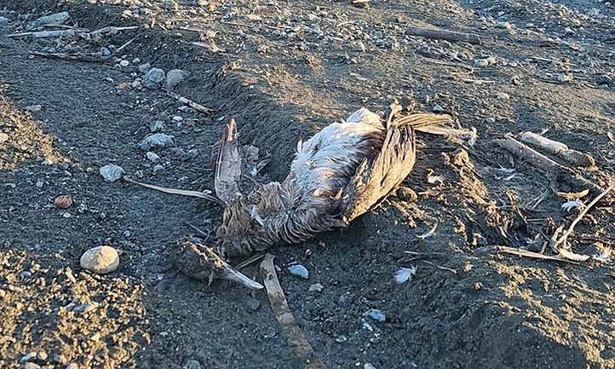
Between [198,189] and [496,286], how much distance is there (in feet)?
6.67

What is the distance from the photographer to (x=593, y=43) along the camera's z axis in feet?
25.2

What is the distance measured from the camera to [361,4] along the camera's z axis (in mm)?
8430

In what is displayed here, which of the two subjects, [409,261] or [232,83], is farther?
[232,83]

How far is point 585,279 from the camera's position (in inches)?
129

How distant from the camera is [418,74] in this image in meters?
5.88

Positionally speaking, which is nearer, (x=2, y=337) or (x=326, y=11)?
(x=2, y=337)

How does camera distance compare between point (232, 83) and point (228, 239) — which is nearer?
point (228, 239)

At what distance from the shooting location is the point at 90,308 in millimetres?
3141

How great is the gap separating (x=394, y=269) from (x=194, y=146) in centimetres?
202

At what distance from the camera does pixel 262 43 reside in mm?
6359

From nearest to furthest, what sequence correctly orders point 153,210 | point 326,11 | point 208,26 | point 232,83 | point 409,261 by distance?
point 409,261 → point 153,210 → point 232,83 → point 208,26 → point 326,11

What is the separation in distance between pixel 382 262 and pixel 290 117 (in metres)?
1.59

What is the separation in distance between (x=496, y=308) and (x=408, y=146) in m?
1.24

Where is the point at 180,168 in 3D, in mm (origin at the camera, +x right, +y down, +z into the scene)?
(-878, -112, 4586)

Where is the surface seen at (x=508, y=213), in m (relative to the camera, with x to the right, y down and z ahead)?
(1.16, 0.17, 3.83)

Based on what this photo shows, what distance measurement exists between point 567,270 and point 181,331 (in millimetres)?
1937

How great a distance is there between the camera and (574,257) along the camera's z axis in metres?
3.44

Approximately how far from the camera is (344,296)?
344cm

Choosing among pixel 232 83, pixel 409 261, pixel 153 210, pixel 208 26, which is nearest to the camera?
pixel 409 261

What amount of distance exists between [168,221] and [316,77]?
7.30 feet

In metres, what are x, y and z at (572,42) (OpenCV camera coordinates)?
(3.07, -1.64, 7.69)

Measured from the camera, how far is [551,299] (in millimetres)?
3068
